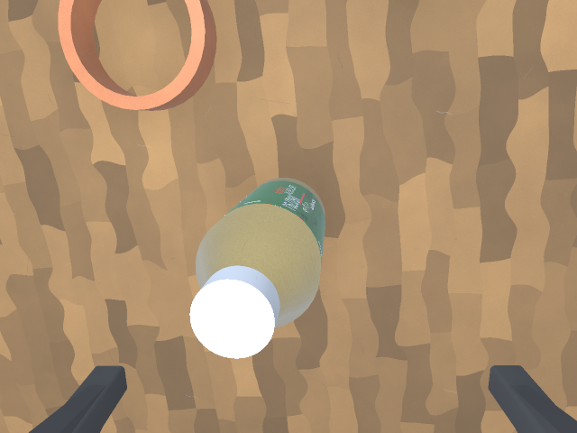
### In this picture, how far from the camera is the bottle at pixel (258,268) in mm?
151

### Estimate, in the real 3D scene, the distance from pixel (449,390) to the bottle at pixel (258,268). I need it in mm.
224

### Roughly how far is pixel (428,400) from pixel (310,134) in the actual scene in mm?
216

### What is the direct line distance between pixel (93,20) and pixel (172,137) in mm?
89

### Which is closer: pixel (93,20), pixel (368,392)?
pixel (93,20)

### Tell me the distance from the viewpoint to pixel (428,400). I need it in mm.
301

